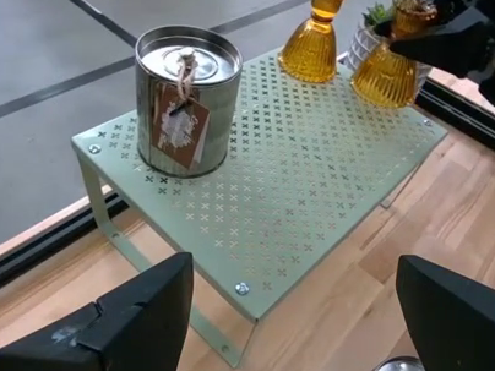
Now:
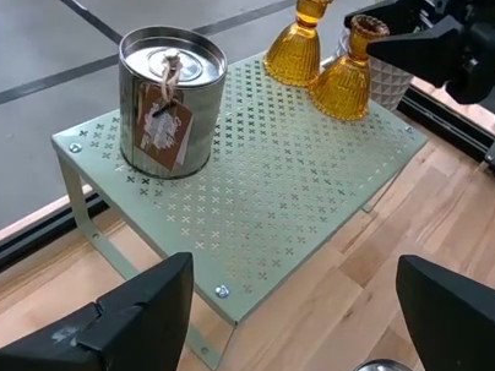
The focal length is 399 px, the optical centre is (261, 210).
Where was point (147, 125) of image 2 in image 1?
[164, 124]
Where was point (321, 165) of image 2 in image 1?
[339, 161]
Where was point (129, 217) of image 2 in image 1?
[148, 216]
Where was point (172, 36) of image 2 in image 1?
[187, 35]
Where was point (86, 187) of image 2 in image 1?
[105, 188]
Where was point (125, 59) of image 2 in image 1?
[141, 59]
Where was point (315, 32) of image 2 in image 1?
[331, 27]
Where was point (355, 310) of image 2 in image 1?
[376, 307]
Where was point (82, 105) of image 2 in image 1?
[100, 108]
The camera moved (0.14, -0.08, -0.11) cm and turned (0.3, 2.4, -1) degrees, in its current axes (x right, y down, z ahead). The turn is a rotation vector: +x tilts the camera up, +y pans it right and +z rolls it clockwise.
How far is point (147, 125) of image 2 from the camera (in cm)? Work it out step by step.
In image 1: (164, 124)
Lens distortion: small
With the camera's turn undone = (164, 124) rotated by (-0.3, -2.4, 1) degrees = (148, 123)
Shift in y = 123 - 125 = -2 px, too small to triangulate
Depth ~ 27.0 cm
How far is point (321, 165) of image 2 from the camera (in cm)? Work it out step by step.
In image 1: (339, 161)
Lens distortion: small
With the camera's turn undone = (339, 161) rotated by (-0.3, -2.4, 1) degrees = (323, 165)
Shift in x = 323 - 321 = 2 px, too small to triangulate
Depth ~ 37.9 cm
